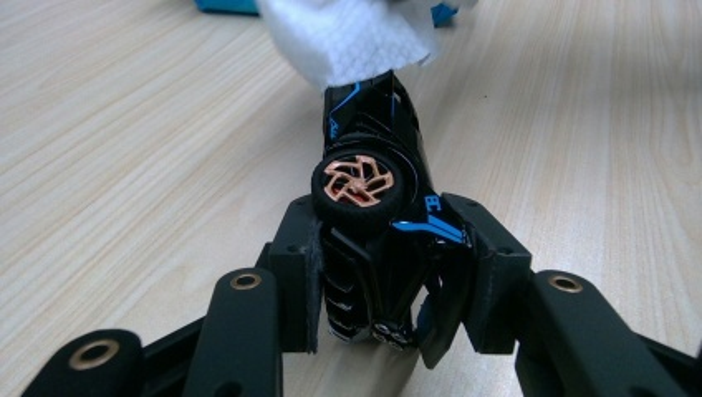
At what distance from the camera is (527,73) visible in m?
0.23

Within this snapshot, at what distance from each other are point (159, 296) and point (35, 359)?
0.04 meters

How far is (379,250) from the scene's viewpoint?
0.07 meters

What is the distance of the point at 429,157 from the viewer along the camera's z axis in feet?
0.60

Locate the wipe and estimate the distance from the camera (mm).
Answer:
[348,38], 113 mm

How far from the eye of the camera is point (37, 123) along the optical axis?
0.20 metres

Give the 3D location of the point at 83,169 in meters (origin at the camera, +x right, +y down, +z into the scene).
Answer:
(-0.132, -0.014, 0.176)

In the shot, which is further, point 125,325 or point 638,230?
point 638,230

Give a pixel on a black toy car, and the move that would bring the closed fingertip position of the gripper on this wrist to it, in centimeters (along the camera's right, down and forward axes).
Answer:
[373, 141], offset (-0.4, -2.1, -2.7)

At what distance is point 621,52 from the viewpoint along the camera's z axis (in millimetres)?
252

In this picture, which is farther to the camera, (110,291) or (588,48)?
(588,48)

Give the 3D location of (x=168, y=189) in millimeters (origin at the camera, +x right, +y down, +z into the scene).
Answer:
(-86, -4, 169)

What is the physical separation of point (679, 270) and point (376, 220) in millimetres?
149

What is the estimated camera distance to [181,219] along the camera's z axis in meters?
0.16

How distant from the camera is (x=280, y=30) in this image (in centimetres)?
11.5

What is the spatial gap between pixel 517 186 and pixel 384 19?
0.10 meters

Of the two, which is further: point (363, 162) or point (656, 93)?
point (656, 93)

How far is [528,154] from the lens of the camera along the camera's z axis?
0.19 m

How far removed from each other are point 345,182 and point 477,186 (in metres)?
0.11
